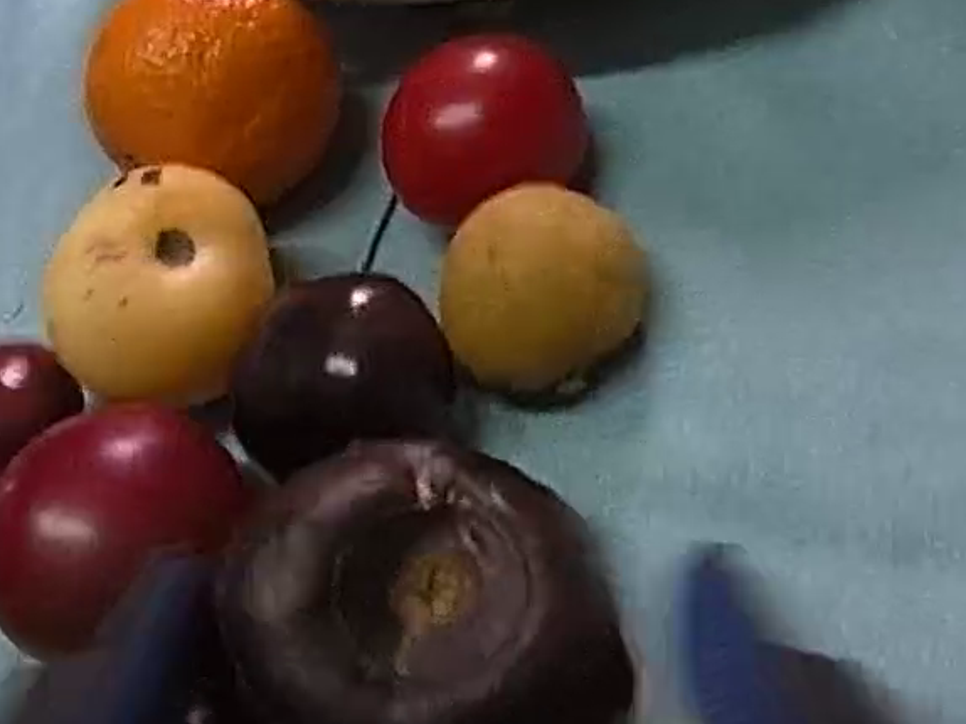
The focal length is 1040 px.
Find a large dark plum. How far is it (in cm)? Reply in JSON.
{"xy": [426, 645], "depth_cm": 10.6}
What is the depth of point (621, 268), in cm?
13.5
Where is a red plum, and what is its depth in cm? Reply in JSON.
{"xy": [106, 527], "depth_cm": 12.1}
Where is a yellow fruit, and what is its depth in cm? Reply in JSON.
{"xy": [157, 280], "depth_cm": 14.4}
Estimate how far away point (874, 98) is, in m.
0.15
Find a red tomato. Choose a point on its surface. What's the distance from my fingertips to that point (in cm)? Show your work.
Where the fingertips would meet: pixel (452, 594), depth ≈ 12.9 cm
Red tomato: pixel (485, 130), depth ≈ 14.9 cm
Forward = object depth - fingertip depth = 14.9 - 12.9 = 2.0 cm
Right of the fingertips ≈ 0.5 cm
Down from the fingertips ≈ -6.3 cm
Total distance = √(forward² + right² + down²) = √(2.0² + 0.5² + (-6.3)²) = 6.6 cm
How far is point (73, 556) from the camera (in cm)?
12.0
